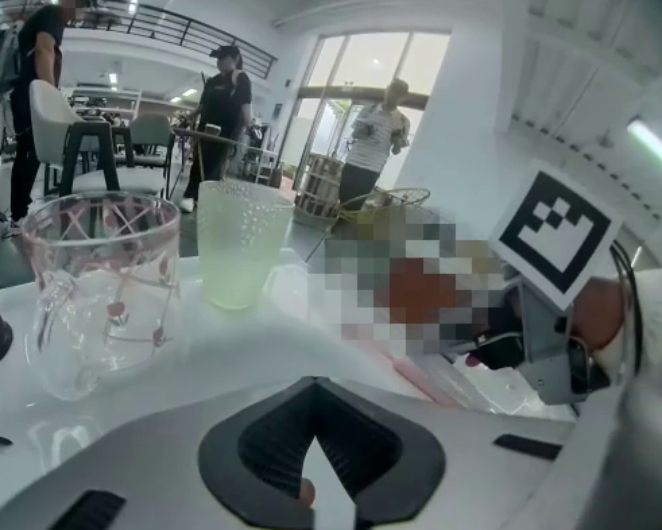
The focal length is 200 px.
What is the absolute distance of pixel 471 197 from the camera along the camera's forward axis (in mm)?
2721

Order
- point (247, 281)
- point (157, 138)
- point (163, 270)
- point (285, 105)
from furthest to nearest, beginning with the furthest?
point (285, 105)
point (157, 138)
point (247, 281)
point (163, 270)

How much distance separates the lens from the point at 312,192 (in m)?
2.900

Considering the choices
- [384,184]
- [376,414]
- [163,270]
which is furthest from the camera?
[384,184]

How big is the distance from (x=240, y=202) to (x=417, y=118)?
14.447 feet

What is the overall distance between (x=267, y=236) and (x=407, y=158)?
3.732 m

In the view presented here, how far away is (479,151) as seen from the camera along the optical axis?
254.3 centimetres

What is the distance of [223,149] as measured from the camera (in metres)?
1.170

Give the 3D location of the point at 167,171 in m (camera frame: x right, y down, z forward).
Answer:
(-1.121, -0.683, 1.115)

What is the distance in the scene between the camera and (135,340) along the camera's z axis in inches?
3.04

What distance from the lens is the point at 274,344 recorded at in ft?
0.498

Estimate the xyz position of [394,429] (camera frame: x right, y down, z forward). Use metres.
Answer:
(0.023, 0.055, 0.056)

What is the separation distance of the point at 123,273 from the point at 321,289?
0.206 m

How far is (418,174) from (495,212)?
4.260ft

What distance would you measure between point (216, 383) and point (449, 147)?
380.4 centimetres

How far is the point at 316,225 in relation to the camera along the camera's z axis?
2508 millimetres

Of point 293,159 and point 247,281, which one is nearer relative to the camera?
point 247,281

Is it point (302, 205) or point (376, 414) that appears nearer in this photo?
point (376, 414)

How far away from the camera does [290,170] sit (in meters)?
4.618

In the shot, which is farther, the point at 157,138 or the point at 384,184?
the point at 384,184

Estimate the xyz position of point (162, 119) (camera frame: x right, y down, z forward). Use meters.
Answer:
(-1.191, -1.108, 1.037)

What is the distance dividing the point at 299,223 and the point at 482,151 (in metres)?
2.891

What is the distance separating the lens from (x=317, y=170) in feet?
9.210
